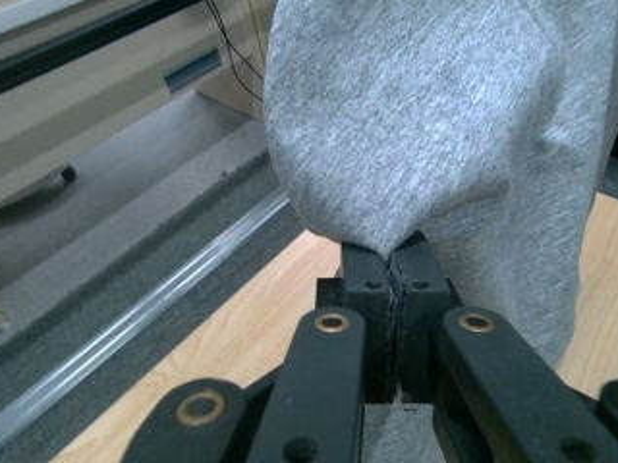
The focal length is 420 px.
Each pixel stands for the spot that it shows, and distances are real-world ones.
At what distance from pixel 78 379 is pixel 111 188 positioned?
0.75 m

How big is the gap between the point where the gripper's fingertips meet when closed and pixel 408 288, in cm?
3.4

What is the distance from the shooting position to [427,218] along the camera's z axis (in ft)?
0.32

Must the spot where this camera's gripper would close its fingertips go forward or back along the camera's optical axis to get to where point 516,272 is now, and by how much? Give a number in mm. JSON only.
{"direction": "forward", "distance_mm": 33}

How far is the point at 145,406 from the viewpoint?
1.400 ft

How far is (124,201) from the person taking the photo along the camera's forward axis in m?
1.56

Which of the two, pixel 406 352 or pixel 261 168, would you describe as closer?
pixel 406 352

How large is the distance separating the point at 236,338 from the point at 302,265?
0.12 metres

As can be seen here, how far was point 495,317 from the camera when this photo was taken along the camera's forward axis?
0.07 meters

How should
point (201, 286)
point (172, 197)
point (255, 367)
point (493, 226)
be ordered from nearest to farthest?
point (493, 226), point (255, 367), point (201, 286), point (172, 197)

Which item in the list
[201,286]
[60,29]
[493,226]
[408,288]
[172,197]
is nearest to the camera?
[408,288]

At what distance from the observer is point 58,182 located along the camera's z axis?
1.69 metres

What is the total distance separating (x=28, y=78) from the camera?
77.2cm

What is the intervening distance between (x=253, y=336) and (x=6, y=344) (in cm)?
113.1

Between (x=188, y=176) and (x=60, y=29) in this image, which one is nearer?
(x=60, y=29)

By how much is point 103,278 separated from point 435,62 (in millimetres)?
1420

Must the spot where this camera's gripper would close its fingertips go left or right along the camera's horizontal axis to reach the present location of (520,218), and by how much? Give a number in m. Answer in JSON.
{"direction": "right", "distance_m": 0.051}

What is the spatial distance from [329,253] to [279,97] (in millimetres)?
427

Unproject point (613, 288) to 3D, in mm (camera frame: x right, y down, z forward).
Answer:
(323, 61, 423)

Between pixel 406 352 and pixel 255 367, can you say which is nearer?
pixel 406 352

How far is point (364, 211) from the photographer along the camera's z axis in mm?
96

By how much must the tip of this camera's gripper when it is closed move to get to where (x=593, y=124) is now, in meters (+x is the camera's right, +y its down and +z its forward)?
(0.079, -0.043, 0.021)

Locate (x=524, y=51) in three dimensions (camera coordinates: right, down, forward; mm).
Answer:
(51, -43, 97)

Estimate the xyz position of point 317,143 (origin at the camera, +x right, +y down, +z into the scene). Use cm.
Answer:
(0.2, -2.0, 9.5)

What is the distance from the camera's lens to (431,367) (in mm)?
77

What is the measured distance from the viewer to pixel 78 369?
1146mm

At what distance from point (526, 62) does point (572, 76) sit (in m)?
0.05
